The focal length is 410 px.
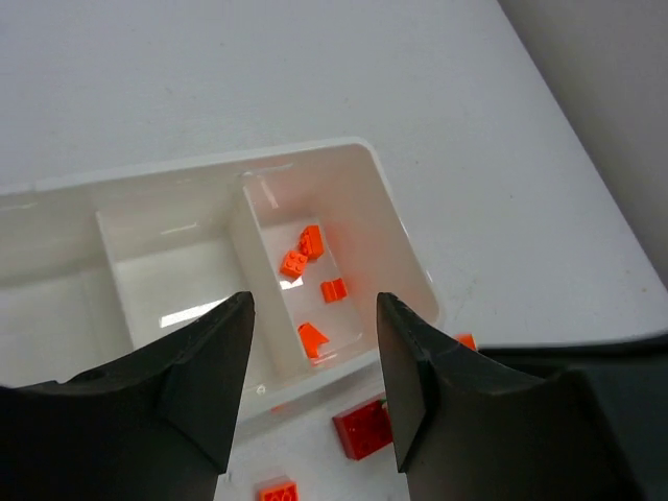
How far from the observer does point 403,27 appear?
0.496 meters

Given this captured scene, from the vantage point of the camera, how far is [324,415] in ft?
0.997

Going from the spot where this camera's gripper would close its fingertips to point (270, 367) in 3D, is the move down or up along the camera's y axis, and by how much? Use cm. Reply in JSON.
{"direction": "down", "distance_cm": 6.5}

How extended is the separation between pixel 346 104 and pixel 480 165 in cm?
16.9

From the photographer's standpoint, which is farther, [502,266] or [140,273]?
[502,266]

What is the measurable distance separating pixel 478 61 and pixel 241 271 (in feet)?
1.424

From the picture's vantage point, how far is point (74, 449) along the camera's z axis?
0.052 m

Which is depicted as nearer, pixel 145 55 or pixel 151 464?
pixel 151 464

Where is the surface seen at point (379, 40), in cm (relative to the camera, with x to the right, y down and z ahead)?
(5.1, -25.2, 47.3)

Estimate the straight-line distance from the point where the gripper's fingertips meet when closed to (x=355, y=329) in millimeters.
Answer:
191

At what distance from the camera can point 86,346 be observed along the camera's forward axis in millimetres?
260

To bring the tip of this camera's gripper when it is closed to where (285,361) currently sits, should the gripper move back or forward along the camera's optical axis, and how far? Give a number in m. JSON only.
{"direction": "forward", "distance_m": 0.126}

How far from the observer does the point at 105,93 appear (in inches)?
12.80

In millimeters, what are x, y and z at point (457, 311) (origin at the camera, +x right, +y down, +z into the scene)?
(114, 52, 382)

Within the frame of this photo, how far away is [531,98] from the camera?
0.551 m

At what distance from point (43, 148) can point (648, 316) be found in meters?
0.640

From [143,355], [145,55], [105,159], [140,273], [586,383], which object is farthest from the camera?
[145,55]

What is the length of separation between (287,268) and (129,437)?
0.850 feet

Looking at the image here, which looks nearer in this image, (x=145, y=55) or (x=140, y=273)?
(x=140, y=273)

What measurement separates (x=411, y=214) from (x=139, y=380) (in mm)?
354

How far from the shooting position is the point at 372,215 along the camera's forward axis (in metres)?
0.294

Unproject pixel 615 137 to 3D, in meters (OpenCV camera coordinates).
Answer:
(0.379, -0.162, 0.548)

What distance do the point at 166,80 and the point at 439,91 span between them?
303 millimetres

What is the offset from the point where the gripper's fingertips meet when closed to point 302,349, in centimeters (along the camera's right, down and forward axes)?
(-1.4, 3.9, 9.6)

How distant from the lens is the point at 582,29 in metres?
0.549

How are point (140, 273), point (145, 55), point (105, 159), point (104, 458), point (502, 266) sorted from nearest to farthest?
point (104, 458) → point (140, 273) → point (105, 159) → point (145, 55) → point (502, 266)

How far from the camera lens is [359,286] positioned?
32.7 cm
